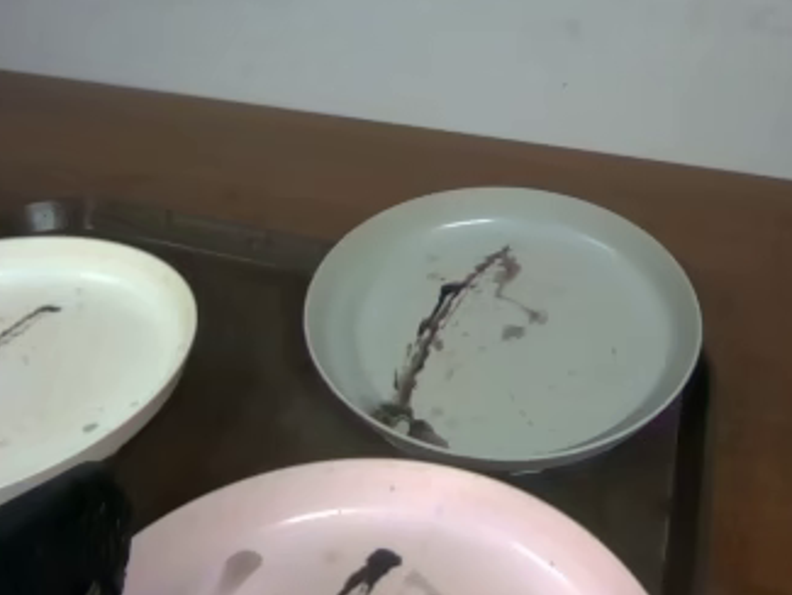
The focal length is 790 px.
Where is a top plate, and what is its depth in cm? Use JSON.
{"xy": [500, 306], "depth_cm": 40.7}
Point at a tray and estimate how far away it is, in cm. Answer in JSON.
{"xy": [252, 418], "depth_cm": 34.2}
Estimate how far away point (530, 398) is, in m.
0.356
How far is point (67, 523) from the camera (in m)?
0.082
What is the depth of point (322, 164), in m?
0.571
